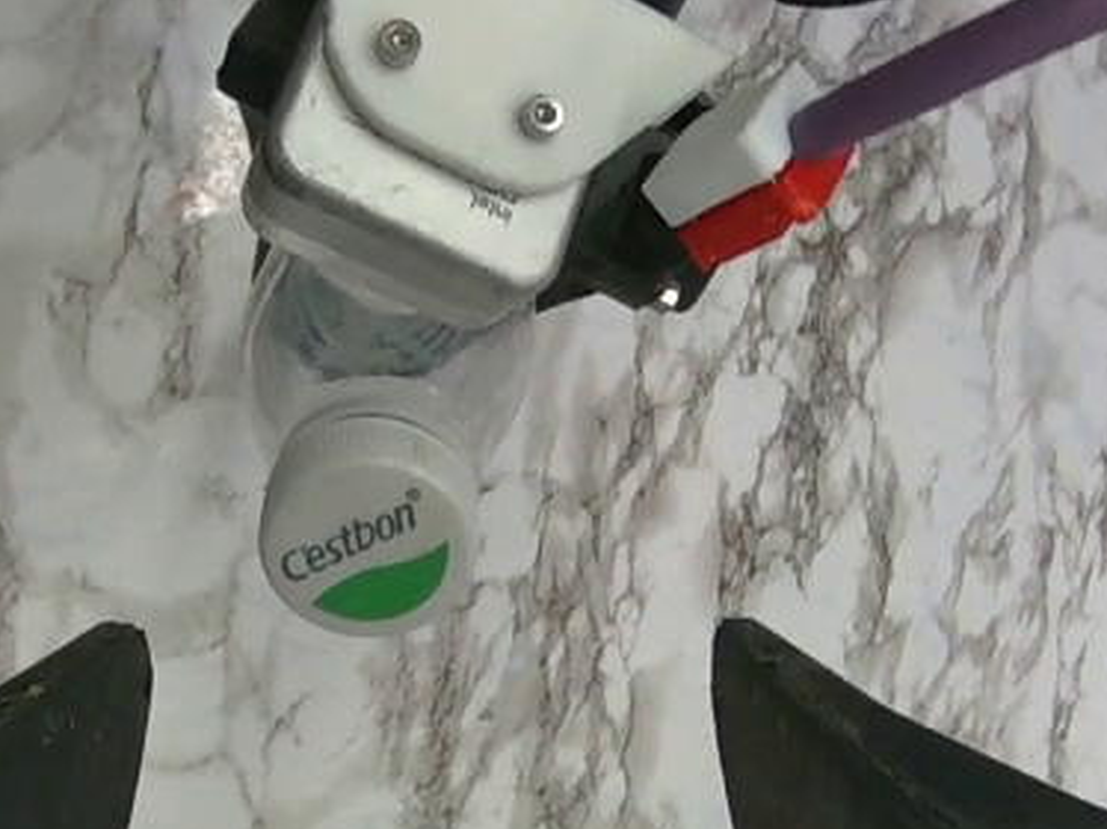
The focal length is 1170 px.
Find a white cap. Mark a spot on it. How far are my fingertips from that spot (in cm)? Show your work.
Where the fingertips would meet: pixel (424, 651), depth ≈ 14.9 cm
White cap: pixel (368, 513), depth ≈ 16.2 cm
Ahead = object depth − fingertip depth = 16.2 − 14.9 = 1.3 cm
Right of the fingertips ≈ -0.8 cm
Down from the fingertips ≈ -1.7 cm
Total distance = √(ahead² + right² + down²) = √(1.3² + (-0.8)² + (-1.7)²) = 2.3 cm
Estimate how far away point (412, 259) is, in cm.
15.1
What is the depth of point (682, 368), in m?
0.519
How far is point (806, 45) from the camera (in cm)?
55.4
